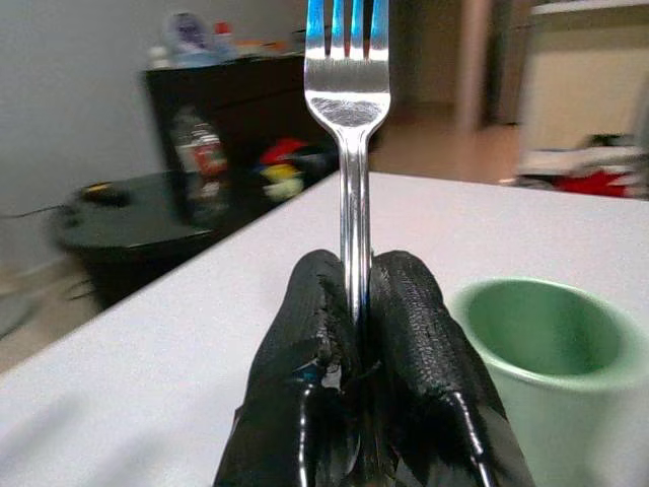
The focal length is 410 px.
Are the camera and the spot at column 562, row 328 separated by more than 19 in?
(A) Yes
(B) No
B
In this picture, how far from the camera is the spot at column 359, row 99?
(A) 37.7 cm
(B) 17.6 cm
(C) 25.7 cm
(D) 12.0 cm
D
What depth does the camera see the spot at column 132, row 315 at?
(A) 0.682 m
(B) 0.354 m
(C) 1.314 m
B
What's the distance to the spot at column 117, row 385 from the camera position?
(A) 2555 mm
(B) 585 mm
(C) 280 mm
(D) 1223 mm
C
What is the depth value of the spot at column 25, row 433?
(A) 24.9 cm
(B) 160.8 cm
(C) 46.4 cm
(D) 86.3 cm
A
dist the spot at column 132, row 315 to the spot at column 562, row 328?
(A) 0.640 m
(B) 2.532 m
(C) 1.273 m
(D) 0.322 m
D
